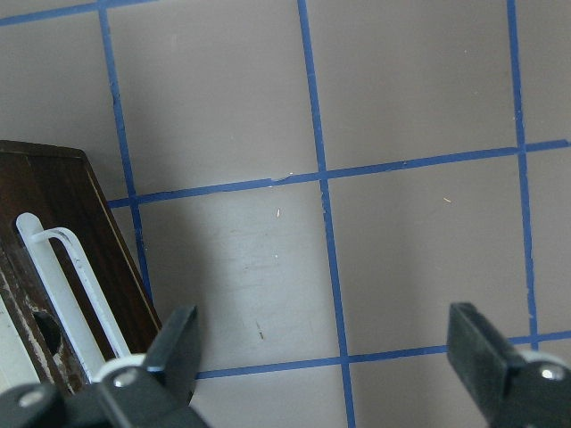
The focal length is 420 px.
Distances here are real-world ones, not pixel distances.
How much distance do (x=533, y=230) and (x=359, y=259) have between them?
21.3cm

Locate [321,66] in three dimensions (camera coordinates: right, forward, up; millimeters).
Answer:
(34, 491, 172)

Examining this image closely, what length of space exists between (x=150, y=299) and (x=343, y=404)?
0.920ft

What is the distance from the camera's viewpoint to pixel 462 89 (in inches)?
19.25

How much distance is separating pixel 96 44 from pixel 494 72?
470mm

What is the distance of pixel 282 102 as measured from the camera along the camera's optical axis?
1.630 ft

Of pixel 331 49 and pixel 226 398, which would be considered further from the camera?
pixel 226 398

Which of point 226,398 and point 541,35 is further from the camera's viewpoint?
point 226,398

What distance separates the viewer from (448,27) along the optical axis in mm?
482

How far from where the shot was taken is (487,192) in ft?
1.645

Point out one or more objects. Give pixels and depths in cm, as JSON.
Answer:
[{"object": "handle", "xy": [82, 275], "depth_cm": 35.7}]

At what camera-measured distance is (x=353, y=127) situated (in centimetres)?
49.8

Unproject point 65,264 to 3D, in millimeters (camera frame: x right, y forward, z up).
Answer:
(-216, 397, -49)

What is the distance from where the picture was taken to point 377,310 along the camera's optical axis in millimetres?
522

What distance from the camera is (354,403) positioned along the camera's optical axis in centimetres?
53.6

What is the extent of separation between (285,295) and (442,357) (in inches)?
8.38

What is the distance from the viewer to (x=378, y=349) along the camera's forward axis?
52.8 centimetres

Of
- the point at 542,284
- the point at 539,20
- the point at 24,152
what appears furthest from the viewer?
the point at 542,284
